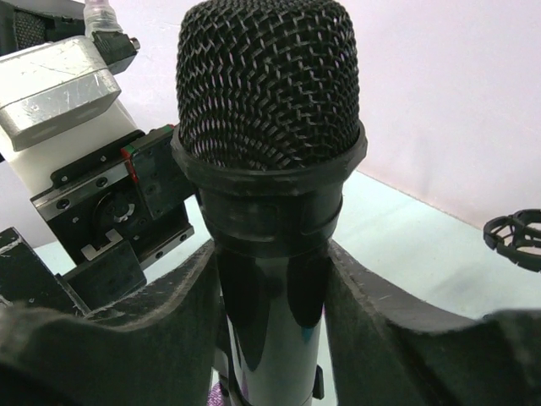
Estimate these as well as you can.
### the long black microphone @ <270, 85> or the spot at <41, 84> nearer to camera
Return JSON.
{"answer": "long black microphone @ <270, 85>"}

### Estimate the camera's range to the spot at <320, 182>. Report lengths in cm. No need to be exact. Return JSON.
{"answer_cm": 9}

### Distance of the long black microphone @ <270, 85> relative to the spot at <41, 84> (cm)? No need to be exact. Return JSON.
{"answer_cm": 10}

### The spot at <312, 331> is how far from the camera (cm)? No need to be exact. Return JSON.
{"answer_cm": 13}

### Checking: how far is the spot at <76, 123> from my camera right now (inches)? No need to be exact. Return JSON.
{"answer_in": 6}

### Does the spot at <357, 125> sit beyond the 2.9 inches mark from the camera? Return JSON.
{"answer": true}

